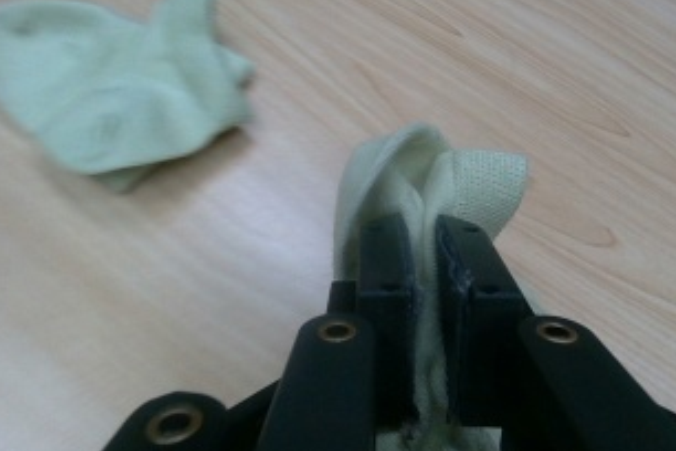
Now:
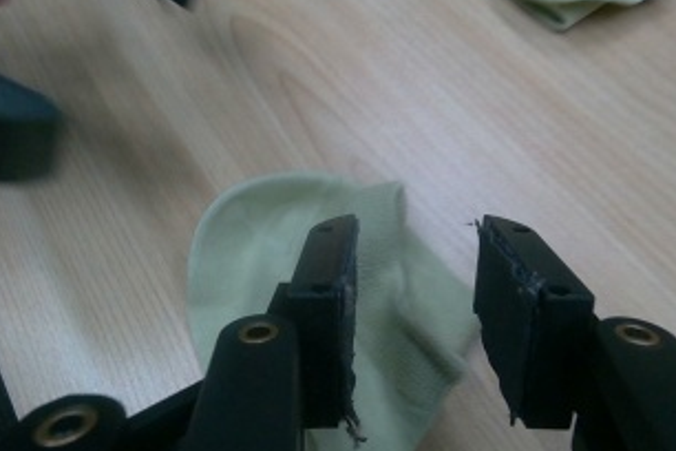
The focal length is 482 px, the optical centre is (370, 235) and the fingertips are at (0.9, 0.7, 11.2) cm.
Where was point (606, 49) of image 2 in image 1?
[177, 204]
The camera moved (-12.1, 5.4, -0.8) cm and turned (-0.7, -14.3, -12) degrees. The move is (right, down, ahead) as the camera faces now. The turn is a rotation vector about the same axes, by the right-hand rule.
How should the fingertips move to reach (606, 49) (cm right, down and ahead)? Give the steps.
Match in image 1: (177, 204)
Lens distortion: small
With the camera's turn undone = (177, 204) rotated by (0.7, 14.3, 12) degrees = (316, 175)
Parallax in x = 316 − 606 = -290 px
Pixels from centre = 316 − 370 = -54 px
Depth = (focal length × move right − pixels from centre × move ahead) / parallax = (482 × (-12.1) − (-54) × (-0.8)) / (-290) = (-5832.2 − 43.2) / (-290) = -5875.4 / (-290) = 20.3 cm
Right of the camera ≈ 10.0 cm
Down from the camera ≈ -7.9 cm
From the fingertips = (right, down, depth) − fingertips = (10.0, -7.9, 20.3) − (0.9, 0.7, 11.2) = (9.1, -8.6, 9.1) cm
Between the fingers? no
